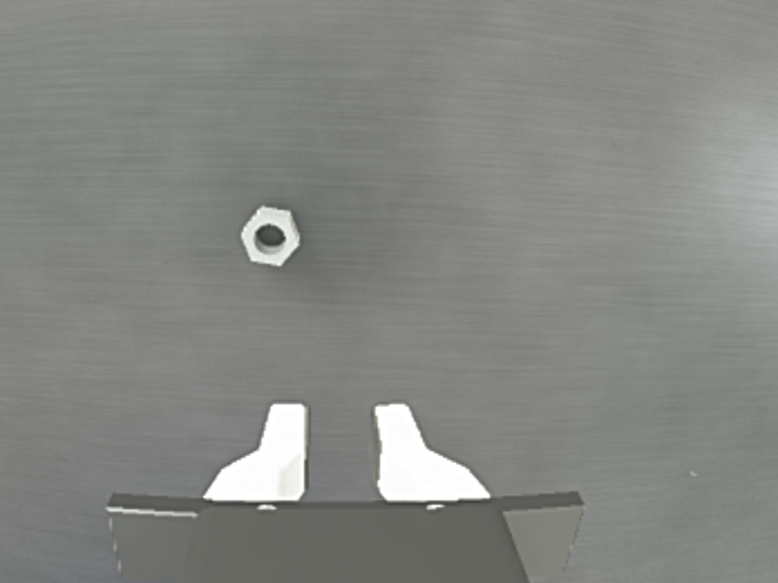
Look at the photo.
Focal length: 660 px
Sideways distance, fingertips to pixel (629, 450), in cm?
Right 12.3cm.
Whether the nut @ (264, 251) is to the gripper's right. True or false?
False.
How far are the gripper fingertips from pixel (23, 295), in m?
0.130m.
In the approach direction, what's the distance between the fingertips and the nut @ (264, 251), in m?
0.050m.
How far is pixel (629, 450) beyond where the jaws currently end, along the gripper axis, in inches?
2.0in.
